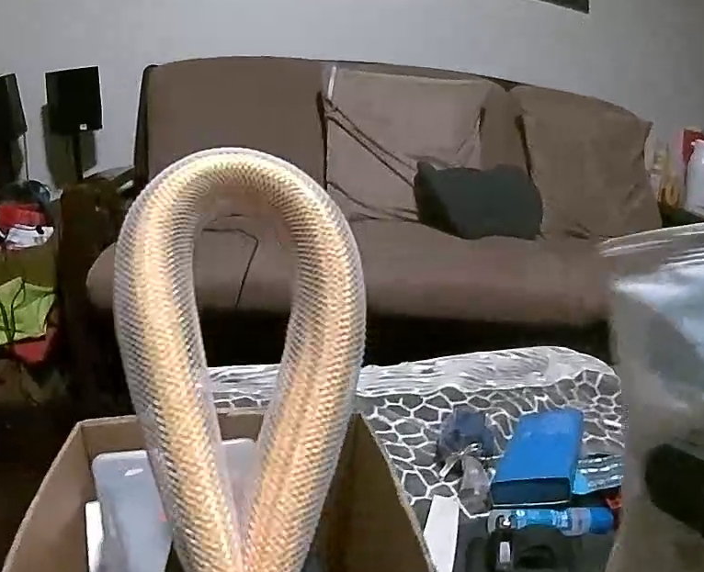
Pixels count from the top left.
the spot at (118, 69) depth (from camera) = 173.5 cm
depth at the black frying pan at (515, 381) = black frying pan not found
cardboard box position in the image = (27, 568)
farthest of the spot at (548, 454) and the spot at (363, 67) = the spot at (363, 67)
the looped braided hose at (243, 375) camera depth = 68.0 cm
